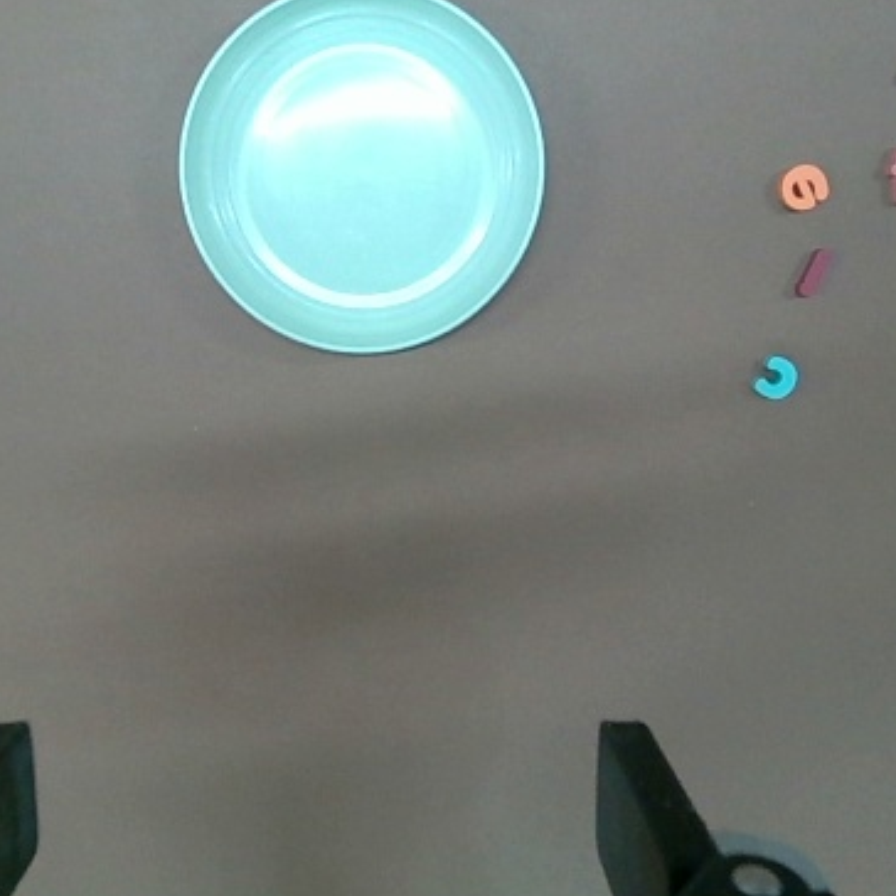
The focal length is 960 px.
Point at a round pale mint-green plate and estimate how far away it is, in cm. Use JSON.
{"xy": [363, 161], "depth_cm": 53.2}
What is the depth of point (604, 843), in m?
0.14
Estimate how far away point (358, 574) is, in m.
0.58
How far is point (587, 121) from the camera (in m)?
0.53
